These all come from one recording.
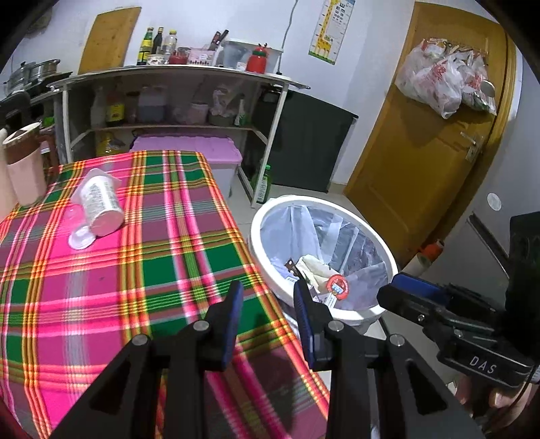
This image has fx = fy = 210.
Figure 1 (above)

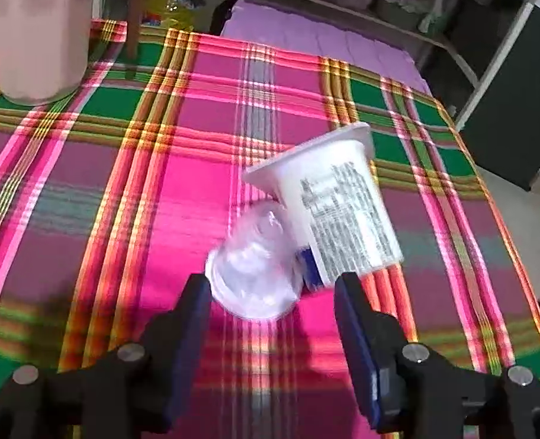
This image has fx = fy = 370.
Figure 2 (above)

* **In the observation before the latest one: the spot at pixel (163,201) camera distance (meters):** 0.28
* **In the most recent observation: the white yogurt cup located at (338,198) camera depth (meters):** 0.15
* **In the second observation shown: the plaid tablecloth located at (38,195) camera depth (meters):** 0.17
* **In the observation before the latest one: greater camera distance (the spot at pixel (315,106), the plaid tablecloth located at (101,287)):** spot at pixel (315,106)
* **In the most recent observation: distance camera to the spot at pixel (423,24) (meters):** 0.93
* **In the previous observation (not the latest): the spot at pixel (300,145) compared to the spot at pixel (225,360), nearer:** spot at pixel (225,360)
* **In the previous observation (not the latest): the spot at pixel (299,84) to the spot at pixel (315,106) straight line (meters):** 0.44
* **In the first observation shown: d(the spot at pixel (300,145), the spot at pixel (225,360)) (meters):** 1.40
